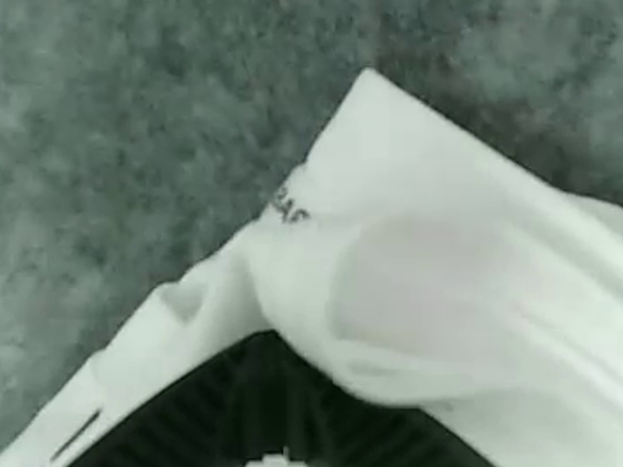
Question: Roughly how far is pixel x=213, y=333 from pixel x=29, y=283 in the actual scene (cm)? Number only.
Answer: 4.0

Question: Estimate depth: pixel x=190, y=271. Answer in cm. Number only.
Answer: 13.0

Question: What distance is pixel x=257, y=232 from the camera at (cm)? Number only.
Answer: 12.0

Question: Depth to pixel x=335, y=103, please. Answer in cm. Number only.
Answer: 13.2

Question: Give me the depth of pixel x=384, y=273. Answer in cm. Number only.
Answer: 11.5

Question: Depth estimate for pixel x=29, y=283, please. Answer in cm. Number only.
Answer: 14.4

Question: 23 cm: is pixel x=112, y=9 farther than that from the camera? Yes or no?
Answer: No.

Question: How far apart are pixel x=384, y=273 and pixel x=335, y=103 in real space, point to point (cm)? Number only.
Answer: 3.3

